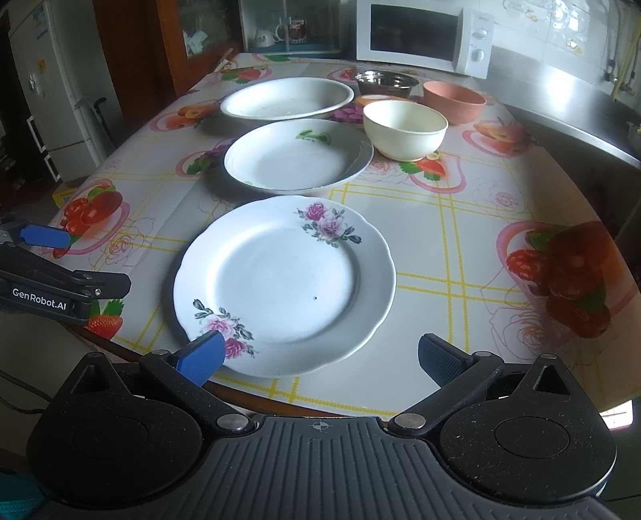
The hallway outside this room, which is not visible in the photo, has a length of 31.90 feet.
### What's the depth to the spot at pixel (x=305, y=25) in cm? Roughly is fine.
The depth is 82 cm.

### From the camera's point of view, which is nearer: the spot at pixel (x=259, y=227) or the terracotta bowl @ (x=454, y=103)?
Should be the spot at pixel (x=259, y=227).

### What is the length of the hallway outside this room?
31.90 feet

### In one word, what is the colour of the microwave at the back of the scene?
White

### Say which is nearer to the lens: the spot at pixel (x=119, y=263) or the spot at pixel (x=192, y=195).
That's the spot at pixel (x=119, y=263).

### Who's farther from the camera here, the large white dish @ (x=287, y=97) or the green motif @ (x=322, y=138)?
I think the large white dish.

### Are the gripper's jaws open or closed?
They are open.

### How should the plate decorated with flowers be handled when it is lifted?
Gently, by its rim.

